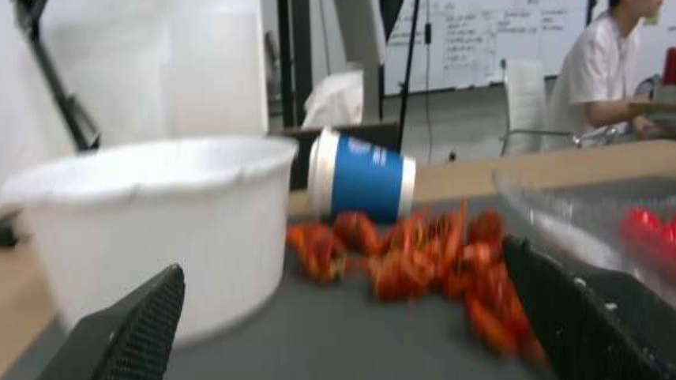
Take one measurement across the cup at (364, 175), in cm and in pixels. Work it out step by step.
Actual size ≈ 12.7 cm
Opposite edges: (309, 170), (415, 181)
Size in the image = √((415 - 309)² + (181 - 170)²) = 107 px
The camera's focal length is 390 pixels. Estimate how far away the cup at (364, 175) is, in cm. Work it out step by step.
Depth = focal length × actual size / size in the image = 390 × 12.7 / 107 = 46.3 cm
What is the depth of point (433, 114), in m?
2.709
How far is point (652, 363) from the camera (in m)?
0.070
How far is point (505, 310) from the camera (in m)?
0.248
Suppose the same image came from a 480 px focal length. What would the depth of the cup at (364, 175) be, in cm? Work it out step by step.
Depth = focal length × actual size / size in the image = 480 × 12.7 / 107 = 57.0 cm
